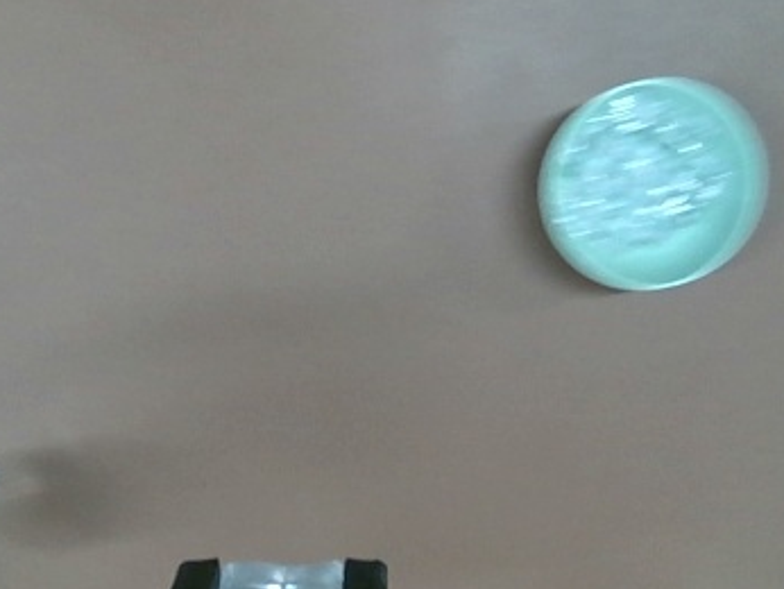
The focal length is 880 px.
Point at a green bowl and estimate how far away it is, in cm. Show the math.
Position in the image: (653, 173)
Endpoints: (540, 183), (767, 183)
Size in pixels = 767 - 540 = 227 px
True size ≈ 14.3 cm
Distance from the camera = focal length * true size / size in pixels = 880 * 14.3 / 227 = 55.4 cm
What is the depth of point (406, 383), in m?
0.642
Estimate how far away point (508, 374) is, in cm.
63.7
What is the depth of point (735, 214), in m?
0.567
